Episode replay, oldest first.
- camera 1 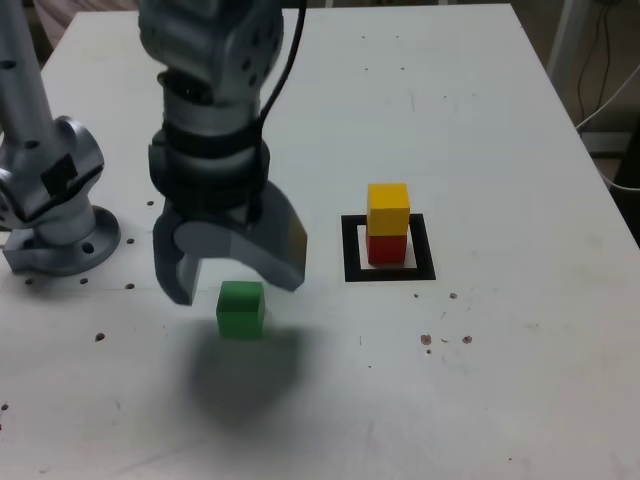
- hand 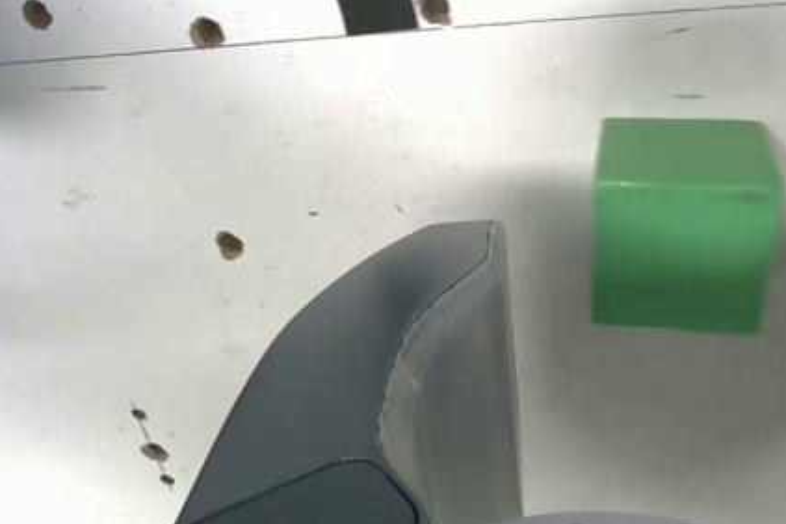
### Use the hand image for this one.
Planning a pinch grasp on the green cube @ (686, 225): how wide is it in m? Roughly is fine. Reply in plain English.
The width across the green cube @ (686, 225) works out to 0.04 m.

